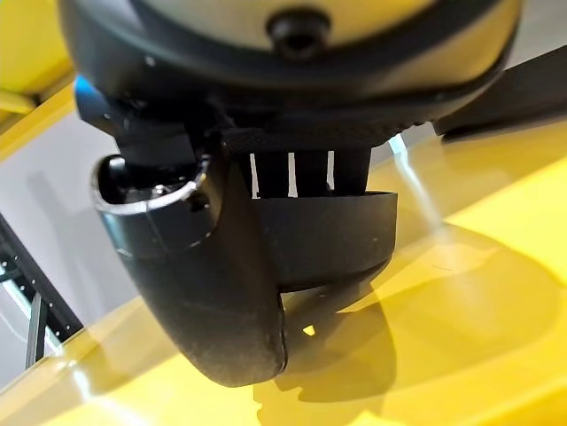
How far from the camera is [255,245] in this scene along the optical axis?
0.206ft

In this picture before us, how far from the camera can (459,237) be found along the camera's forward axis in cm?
10.7

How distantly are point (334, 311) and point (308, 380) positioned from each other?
3.1 cm

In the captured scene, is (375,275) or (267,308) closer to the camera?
(267,308)

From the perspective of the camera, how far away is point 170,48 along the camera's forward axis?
40 millimetres

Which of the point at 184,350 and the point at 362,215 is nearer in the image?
the point at 184,350

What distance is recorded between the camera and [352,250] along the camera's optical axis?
91mm

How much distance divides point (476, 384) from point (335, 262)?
1.78 inches

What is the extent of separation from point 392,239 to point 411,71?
0.225 feet

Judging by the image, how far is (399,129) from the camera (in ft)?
0.227

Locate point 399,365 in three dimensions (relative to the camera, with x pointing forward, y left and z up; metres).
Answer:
(0.071, -0.031, -0.039)

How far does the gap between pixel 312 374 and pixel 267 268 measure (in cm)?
4.0

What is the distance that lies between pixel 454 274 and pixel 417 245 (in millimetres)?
28

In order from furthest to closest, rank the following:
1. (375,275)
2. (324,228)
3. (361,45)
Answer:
(375,275)
(324,228)
(361,45)

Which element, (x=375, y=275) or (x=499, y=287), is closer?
(x=499, y=287)

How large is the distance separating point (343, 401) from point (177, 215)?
0.207 ft

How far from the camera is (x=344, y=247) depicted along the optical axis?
89mm

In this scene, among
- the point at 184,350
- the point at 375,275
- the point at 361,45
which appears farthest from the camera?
the point at 375,275

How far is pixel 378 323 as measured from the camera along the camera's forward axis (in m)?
0.088

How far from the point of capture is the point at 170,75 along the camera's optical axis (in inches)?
1.67

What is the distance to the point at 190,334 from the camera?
61 millimetres

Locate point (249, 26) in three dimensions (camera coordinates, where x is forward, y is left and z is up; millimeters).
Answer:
(40, 5, 29)

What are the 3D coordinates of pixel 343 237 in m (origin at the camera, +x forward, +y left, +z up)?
(0.089, -0.020, -0.006)
